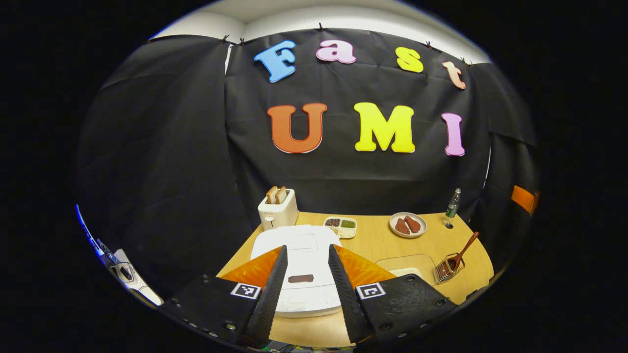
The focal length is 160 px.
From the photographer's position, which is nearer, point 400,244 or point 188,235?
point 400,244

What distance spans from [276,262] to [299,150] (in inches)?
29.28

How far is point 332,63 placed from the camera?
613 millimetres

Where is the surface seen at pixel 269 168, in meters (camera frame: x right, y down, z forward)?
(-0.242, -0.063, 0.844)

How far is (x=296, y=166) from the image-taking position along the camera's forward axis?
0.829 m

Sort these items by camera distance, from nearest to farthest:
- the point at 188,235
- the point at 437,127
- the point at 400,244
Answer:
the point at 400,244 → the point at 188,235 → the point at 437,127

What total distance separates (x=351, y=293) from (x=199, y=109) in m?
0.902

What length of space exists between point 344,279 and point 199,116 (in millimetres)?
875

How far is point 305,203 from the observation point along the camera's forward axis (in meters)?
0.875

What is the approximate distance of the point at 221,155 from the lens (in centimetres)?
73.1

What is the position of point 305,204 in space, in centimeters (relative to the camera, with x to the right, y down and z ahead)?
(-4.4, 16.9, 87.7)

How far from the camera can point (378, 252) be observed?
484 millimetres

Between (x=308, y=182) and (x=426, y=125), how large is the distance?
76.0 centimetres

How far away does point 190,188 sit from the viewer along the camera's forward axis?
58.2cm

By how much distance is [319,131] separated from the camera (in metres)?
0.763

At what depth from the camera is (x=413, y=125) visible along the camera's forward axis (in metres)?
0.662

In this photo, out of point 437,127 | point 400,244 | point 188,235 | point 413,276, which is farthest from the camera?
point 437,127

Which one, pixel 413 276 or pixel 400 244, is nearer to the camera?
pixel 413 276

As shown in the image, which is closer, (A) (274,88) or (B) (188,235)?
(B) (188,235)

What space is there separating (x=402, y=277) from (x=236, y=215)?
0.953 metres

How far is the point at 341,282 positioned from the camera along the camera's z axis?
0.257ft

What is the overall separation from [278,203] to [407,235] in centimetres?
56.1

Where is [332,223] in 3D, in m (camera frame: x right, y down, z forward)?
(0.089, 0.235, 0.690)
